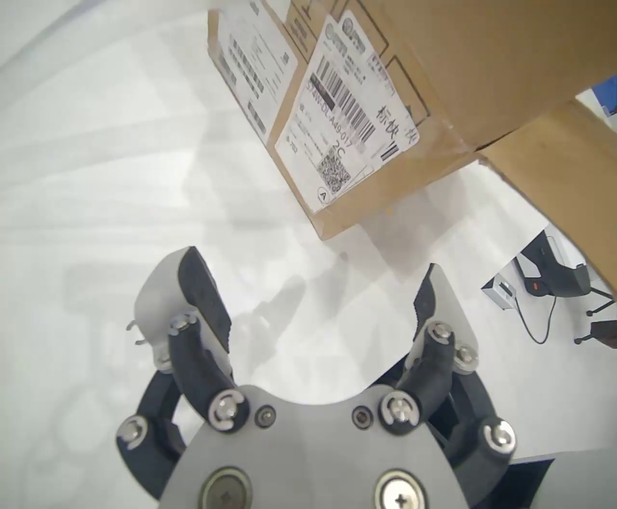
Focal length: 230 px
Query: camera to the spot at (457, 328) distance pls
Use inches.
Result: I'd say 3.4 in.
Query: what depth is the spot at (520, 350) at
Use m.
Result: Somewhere near 1.439 m.
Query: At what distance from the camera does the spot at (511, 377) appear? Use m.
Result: Its depth is about 1.354 m.
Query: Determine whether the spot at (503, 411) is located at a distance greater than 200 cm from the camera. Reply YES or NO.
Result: NO
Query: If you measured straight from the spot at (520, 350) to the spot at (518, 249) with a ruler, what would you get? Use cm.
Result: That's roughly 156.7 cm.
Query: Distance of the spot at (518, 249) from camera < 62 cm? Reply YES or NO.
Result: YES
